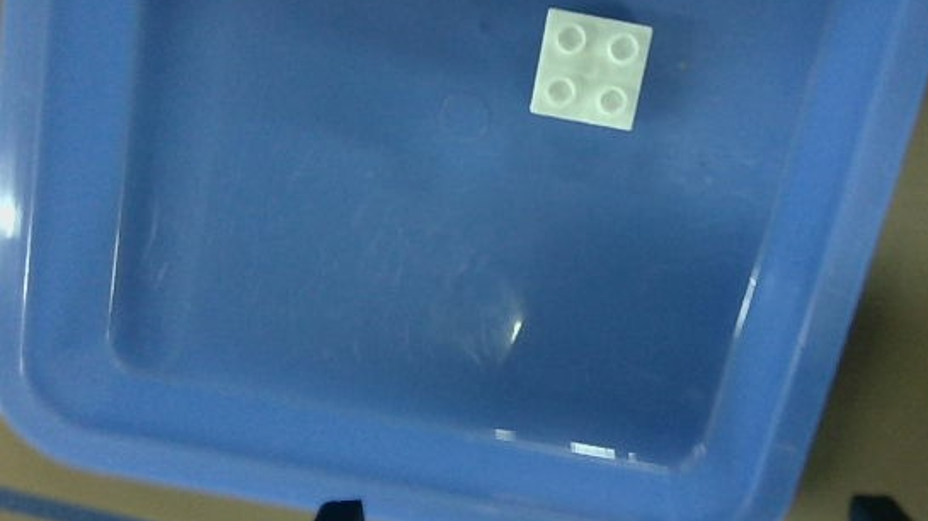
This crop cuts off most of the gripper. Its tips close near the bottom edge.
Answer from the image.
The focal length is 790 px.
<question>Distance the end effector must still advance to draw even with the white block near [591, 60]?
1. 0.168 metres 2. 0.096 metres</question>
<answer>2. 0.096 metres</answer>
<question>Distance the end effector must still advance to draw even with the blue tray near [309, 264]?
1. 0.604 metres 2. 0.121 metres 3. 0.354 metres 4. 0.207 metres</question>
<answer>2. 0.121 metres</answer>
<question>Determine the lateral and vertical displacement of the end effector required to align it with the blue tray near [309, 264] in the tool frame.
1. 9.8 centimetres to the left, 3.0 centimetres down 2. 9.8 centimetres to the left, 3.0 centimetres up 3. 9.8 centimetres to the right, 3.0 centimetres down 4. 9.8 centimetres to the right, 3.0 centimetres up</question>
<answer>2. 9.8 centimetres to the left, 3.0 centimetres up</answer>
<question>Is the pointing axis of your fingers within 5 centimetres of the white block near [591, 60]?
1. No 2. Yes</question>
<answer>1. No</answer>
